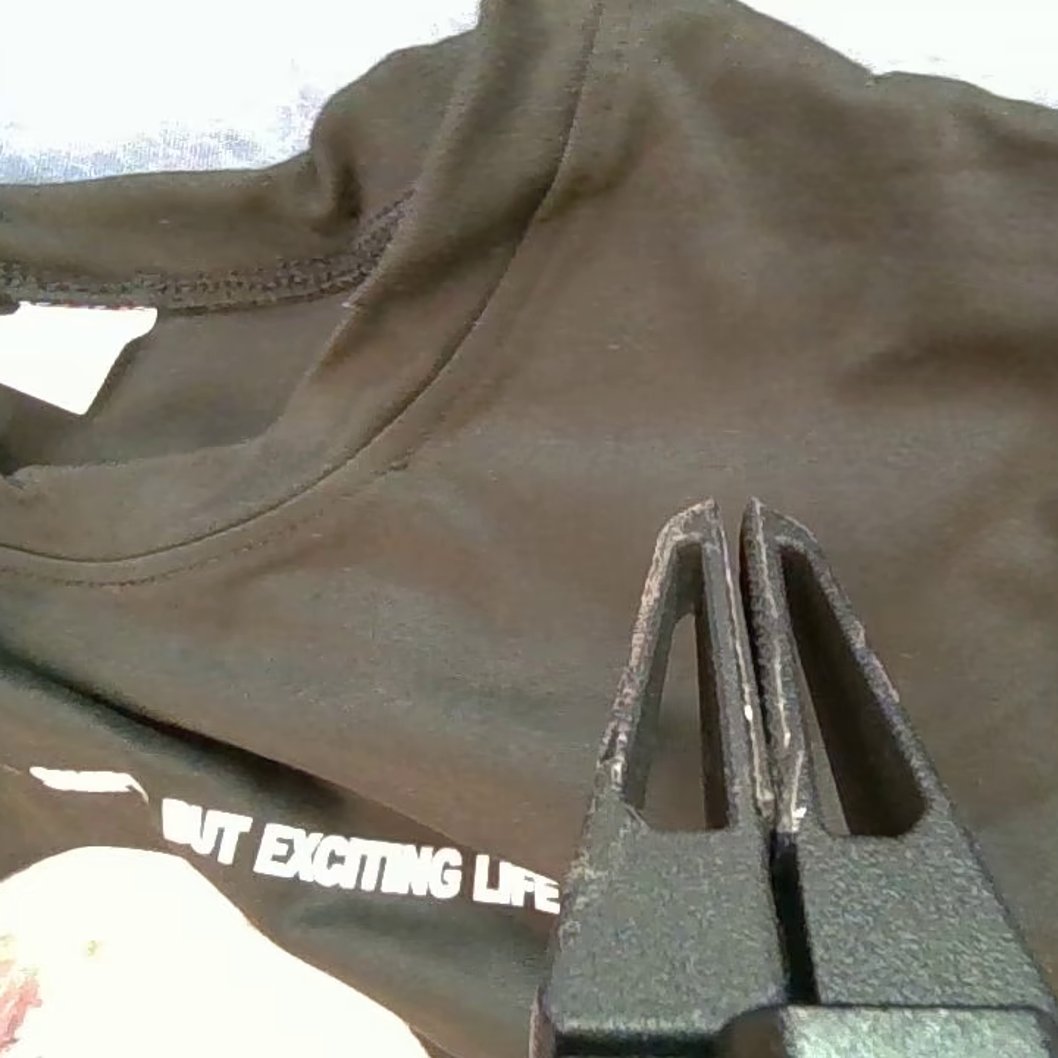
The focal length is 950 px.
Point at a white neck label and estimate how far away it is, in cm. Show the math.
Location: (41, 350)
Endpoints: (44, 402), (48, 305)
Span in the image = sqrt((48 - 44)**2 + (402 - 305)**2) = 97 px
True span ~ 1.8 cm
Distance from the camera = focal length * true span / span in the image = 950 * 1.8 / 97 = 17.6 cm
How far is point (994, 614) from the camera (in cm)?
13.9
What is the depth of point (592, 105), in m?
0.14
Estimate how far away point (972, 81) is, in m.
0.14
